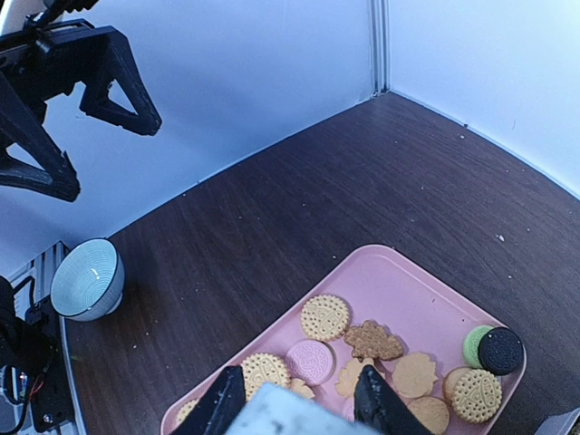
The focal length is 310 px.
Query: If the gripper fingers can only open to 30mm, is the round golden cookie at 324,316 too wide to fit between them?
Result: Yes.
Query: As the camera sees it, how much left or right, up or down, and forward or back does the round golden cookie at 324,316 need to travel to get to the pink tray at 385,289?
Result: Right: 65mm / up: 20mm / forward: 19mm.
